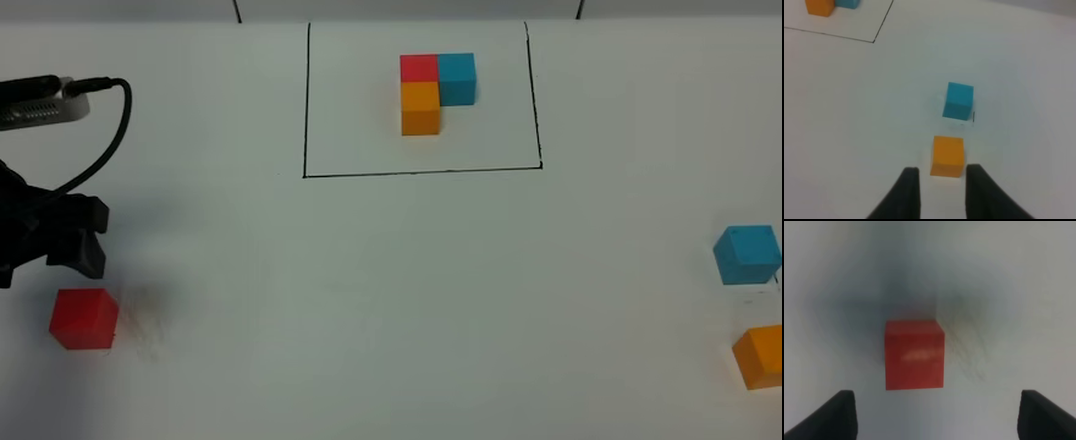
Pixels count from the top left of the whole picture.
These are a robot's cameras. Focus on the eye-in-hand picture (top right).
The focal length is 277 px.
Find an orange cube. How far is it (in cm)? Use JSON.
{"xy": [948, 156], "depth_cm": 35.0}
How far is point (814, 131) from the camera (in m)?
0.397
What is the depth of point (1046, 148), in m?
0.427
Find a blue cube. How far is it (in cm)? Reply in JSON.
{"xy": [958, 101], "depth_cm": 41.0}
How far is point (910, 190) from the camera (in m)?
0.094
